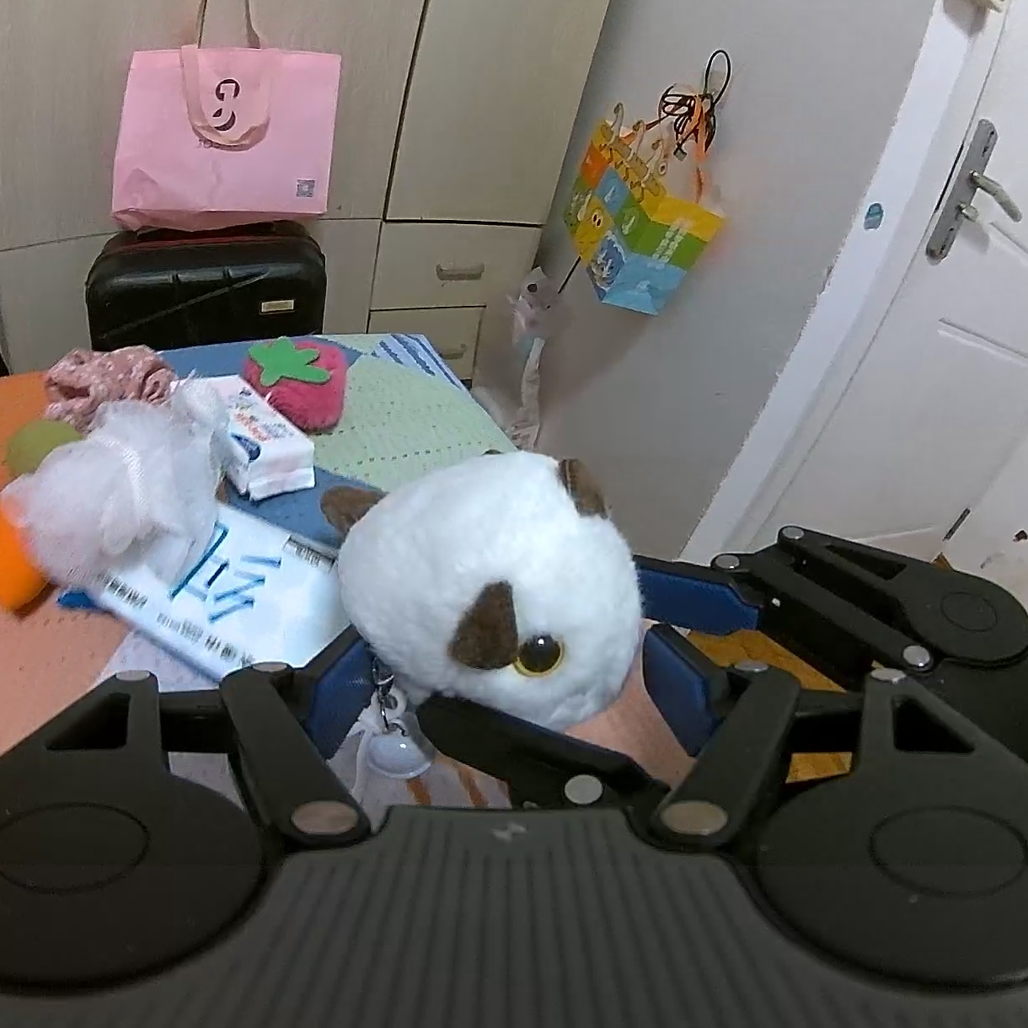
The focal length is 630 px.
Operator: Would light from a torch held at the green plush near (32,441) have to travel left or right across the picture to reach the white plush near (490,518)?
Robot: right
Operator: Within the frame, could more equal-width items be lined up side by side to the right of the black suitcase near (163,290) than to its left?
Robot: yes
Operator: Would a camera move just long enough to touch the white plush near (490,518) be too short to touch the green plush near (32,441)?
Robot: yes
